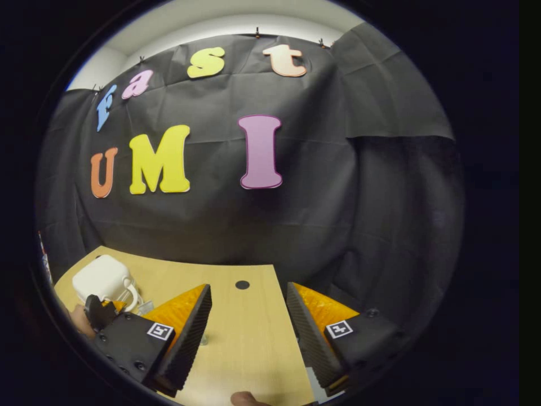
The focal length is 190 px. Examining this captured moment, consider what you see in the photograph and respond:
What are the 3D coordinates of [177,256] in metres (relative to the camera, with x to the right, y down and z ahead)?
(-0.420, 0.271, 0.737)

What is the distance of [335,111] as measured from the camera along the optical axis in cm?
73.7

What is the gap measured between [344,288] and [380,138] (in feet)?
2.683

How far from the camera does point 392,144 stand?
0.596m

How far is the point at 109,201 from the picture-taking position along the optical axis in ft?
2.117

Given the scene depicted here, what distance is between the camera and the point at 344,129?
754 millimetres

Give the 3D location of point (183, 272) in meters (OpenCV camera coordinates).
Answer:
(-0.366, 0.333, 0.673)

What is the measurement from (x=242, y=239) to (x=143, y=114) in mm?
822

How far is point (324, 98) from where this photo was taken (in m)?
0.720

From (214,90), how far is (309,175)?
59.3cm

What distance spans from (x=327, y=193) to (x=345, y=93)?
59.0 centimetres

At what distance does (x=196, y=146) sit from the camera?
2.215ft

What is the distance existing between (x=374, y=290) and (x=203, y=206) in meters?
0.858

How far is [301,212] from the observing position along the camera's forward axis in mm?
773

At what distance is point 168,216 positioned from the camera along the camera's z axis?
2.293 feet

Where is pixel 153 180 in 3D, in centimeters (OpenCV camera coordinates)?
(-49.1, -12.2, 67.3)

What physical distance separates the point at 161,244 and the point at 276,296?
567 millimetres

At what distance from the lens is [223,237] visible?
29.33 inches
